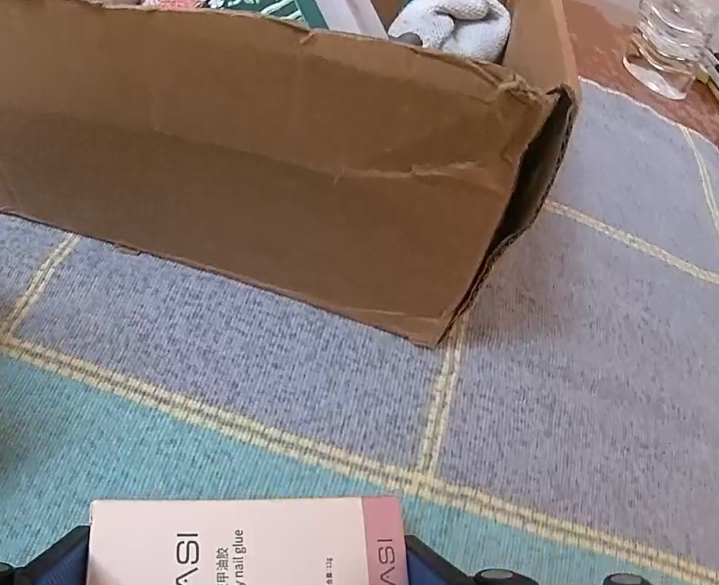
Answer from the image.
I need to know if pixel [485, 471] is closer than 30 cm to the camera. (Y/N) Y
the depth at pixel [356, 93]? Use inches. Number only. 5.2
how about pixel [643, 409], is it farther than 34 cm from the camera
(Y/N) N
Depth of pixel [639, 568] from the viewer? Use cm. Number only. 16.7
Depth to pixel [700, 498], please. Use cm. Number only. 18.8
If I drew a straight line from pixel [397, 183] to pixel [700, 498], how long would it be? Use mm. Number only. 162
